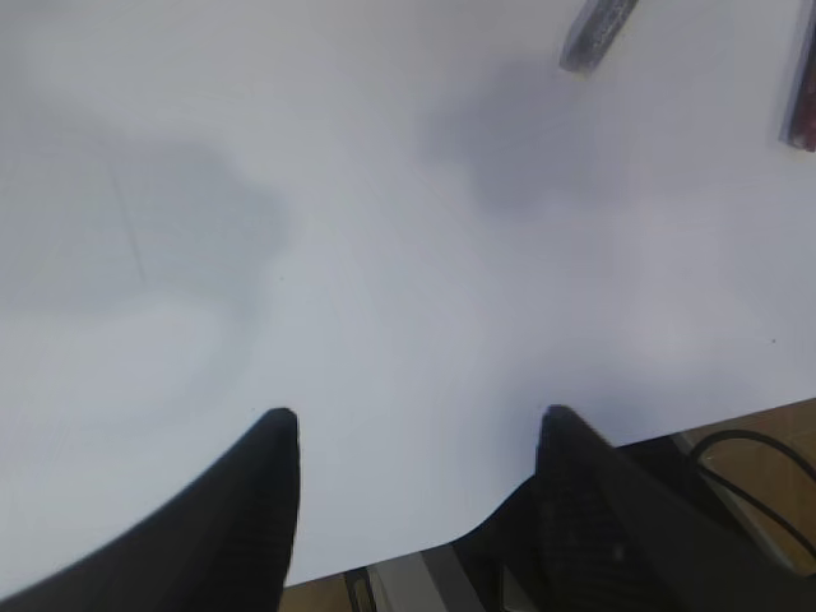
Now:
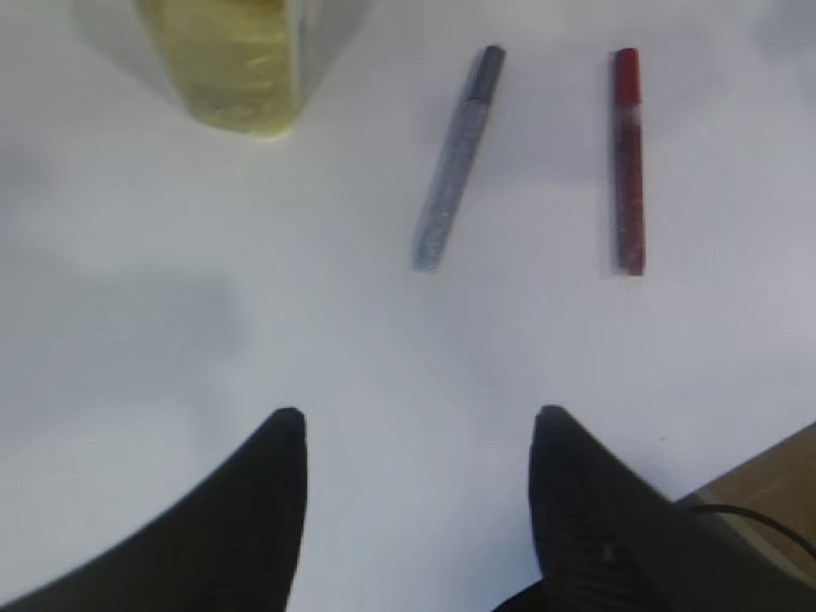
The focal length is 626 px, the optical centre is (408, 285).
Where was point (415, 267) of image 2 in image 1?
[566, 64]
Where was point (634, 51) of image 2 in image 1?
out of view
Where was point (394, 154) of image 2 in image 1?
out of view
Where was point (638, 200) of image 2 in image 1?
out of view
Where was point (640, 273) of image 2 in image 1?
[813, 149]
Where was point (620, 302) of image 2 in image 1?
[778, 177]
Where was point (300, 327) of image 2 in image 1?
[416, 90]
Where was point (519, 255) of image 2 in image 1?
[687, 86]
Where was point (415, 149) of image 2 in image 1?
out of view
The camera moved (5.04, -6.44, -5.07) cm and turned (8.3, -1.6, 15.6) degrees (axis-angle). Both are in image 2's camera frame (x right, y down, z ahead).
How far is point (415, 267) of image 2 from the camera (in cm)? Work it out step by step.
In image 1: (566, 64)
Lens distortion: small
With the camera's turn undone = (566, 64) rotated by (-8.3, 1.6, -15.6) degrees = (526, 125)
Shift in y = 125 - 267 = -142 px
Pixels from centre = 125 - 285 = -160 px
Depth = (focal length * move down - pixels from centre * move ahead) / shift = (626 * (-6.44) - (-160) * (-5.07)) / (-142) = (-4031.44 - 811.2) / (-142) = -4842.64 / (-142) = 34.1 cm
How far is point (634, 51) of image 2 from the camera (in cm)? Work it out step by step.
In image 1: out of view, so can't triangulate
Estimated depth ~ 36.9 cm
